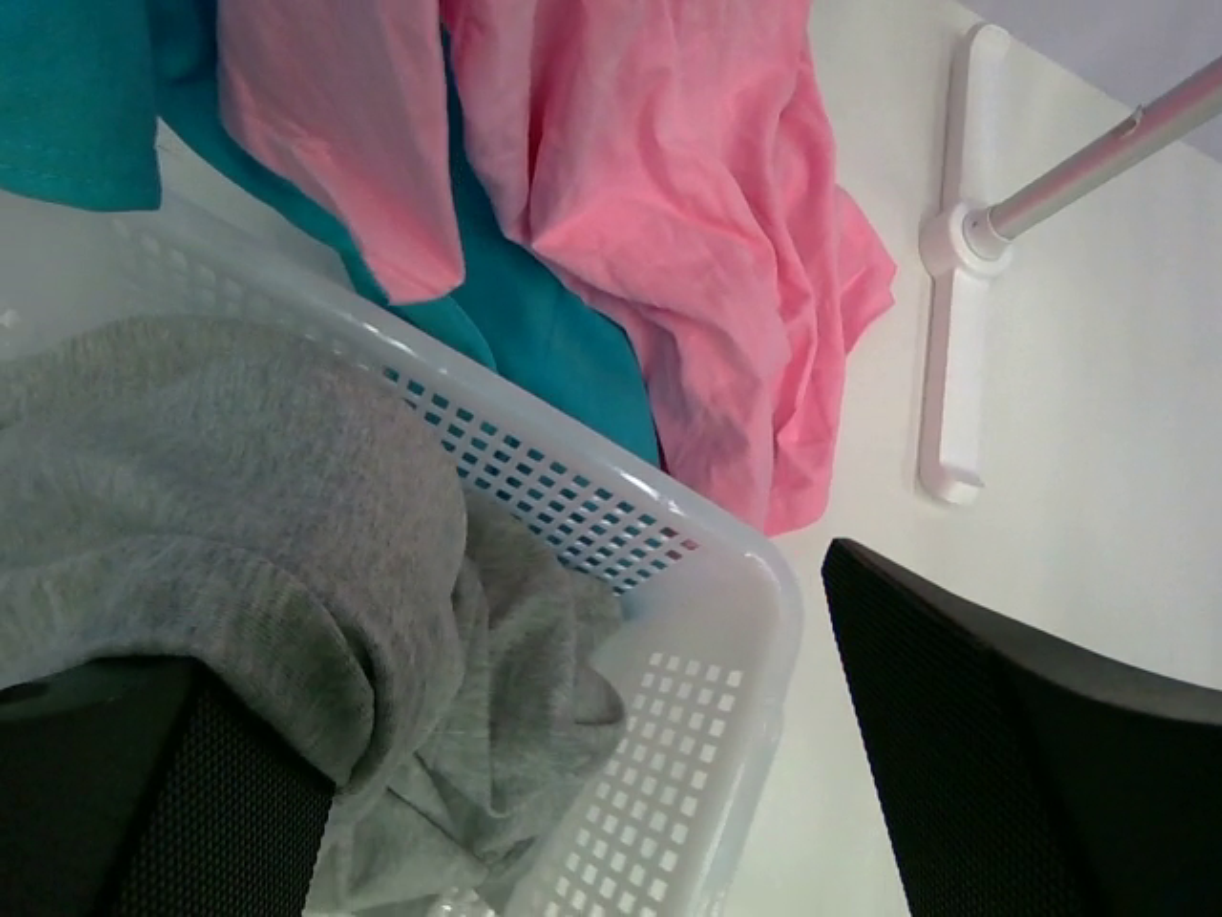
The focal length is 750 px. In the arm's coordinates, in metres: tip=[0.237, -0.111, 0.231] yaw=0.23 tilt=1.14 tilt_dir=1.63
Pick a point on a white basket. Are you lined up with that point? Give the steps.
White basket: pixel (646, 845)
Spot straight below the gripper: (484, 599)
Error right in the picture ≈ 0.068 m
Error up in the picture ≈ -0.090 m
Picture right, in the arm's axes = (cos(yaw), sin(yaw)) = (cos(0.23), sin(0.23)) = (0.974, 0.228)
Picture up, in the arm's axes = (-sin(yaw), cos(yaw)) = (-0.228, 0.974)
Move = error right × picture right + error up × picture up = 0.068 × (0.974, 0.228) + (-0.090) × (-0.228, 0.974) = (0.087, -0.072) m
New position = tip + move = (0.237, -0.111) + (0.087, -0.072) = (0.324, -0.183) m
Distance to move = √(0.087² + (-0.072)²) = 0.113 m
Lined up (within 0.02 m)? 0.113 ≥ 0.02, so no
